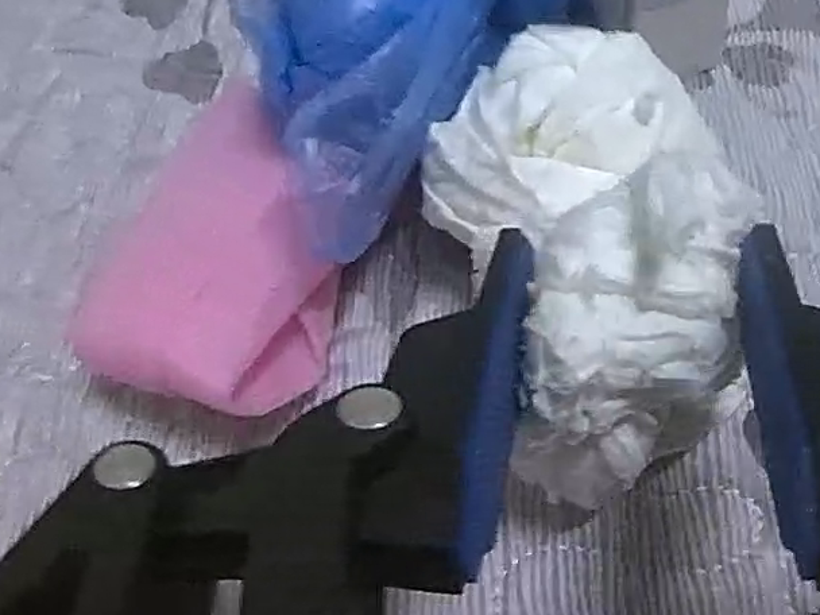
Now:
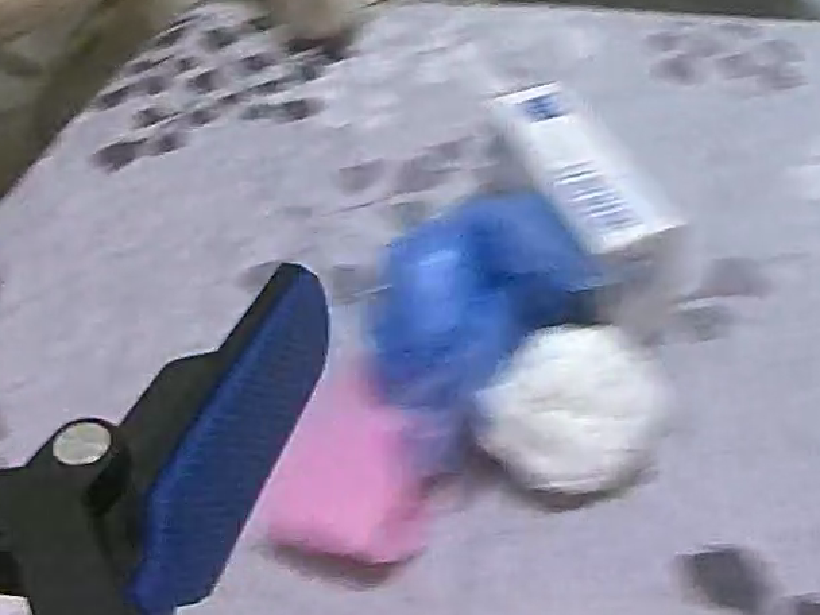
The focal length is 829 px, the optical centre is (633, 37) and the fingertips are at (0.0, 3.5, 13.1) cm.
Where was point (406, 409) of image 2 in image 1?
[307, 153]
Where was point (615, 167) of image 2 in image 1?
out of view
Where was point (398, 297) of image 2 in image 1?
out of view
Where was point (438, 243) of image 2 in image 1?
out of view
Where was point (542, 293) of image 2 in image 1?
out of view
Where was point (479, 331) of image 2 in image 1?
[426, 19]
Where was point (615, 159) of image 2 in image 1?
out of view
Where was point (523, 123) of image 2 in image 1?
out of view
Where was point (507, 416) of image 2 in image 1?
[474, 154]
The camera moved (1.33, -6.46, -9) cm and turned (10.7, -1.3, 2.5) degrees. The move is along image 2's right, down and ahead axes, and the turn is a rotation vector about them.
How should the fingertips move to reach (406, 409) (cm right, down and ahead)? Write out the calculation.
Same point in image 1: (307, 153)
Lens distortion: too large to triangulate
Depth by eye ≈ 21.6 cm
Right of the camera ≈ -6.6 cm
Down from the camera ≈ 10.8 cm
Offset = (right, down, depth) − fingertips = (-6.6, 10.8, 21.6) − (0.0, 3.5, 13.1) = (-6.6, 7.3, 8.5) cm
Would closing now pinch that exact spot? no
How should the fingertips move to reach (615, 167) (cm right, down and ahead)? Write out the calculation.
Same point in image 1: out of view, so can't triangulate
Depth by eye ≈ 30.3 cm
Right of the camera = (x − centre x) × depth / focal length = (615 − 633) × 30.3 / 829 = -0.7 cm
Down from the camera = (y − centre y) × depth / focal length = (167 − 37) × 30.3 / 829 = 4.8 cm
Offset = (right, down, depth) − fingertips = (-0.7, 4.8, 30.3) − (0.0, 3.5, 13.1) = (-0.7, 1.3, 17.2) cm
Would closing now pinch that exact spot? no
